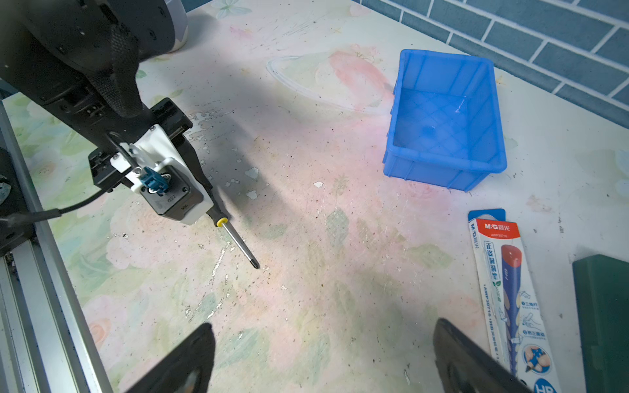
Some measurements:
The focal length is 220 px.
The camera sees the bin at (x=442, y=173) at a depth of 28.3 cm.
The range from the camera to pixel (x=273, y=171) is 33.1 cm.
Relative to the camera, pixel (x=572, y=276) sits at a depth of 25.7 cm.
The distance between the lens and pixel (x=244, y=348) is 23.4 cm.
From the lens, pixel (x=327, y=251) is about 27.7 cm away.
